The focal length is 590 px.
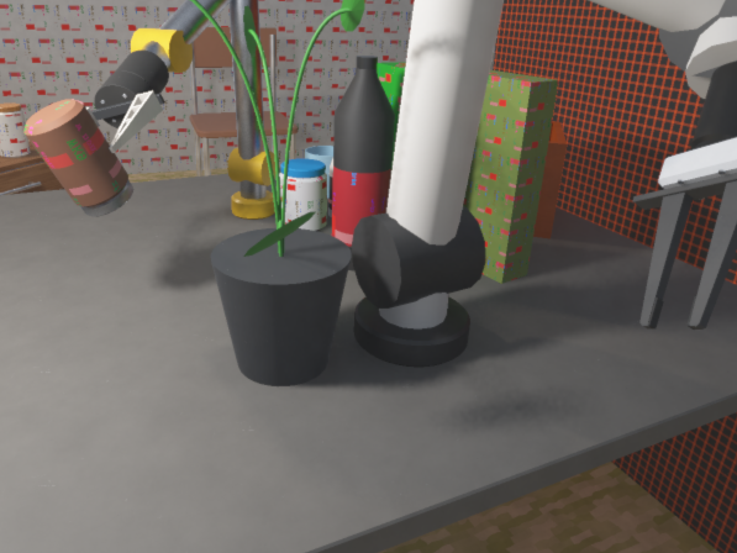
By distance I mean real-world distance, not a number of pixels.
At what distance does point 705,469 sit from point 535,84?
909 mm

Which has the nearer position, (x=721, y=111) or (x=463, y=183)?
(x=721, y=111)

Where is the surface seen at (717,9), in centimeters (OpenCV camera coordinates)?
(28.2, -21.6, 48.2)

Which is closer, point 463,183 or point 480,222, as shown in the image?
point 463,183

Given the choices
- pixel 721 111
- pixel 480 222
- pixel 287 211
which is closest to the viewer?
pixel 721 111

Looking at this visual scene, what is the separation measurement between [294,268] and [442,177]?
0.580 ft

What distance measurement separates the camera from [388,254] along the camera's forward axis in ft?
2.10

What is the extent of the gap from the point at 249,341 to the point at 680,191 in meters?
0.42

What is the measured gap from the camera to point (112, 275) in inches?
33.74

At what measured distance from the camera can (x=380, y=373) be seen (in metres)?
0.67

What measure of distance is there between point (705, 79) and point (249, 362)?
19.78 inches

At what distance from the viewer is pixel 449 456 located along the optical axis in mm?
561

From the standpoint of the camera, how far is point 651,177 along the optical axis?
48.01 inches

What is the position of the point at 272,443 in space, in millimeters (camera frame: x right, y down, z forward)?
(-91, 157, 562)

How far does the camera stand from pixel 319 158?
1.18 metres

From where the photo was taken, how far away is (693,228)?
3.808 feet

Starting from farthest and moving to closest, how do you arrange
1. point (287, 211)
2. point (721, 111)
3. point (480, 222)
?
point (287, 211)
point (480, 222)
point (721, 111)

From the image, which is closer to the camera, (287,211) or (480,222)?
(480,222)

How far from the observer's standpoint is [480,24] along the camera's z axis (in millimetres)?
530

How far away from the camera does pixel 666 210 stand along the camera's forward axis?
0.49 metres

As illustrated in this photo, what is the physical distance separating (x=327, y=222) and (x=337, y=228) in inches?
7.84

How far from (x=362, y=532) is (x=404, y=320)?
26.5cm

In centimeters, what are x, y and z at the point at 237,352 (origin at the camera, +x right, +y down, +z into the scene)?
(-14.2, 8.2, 64.2)
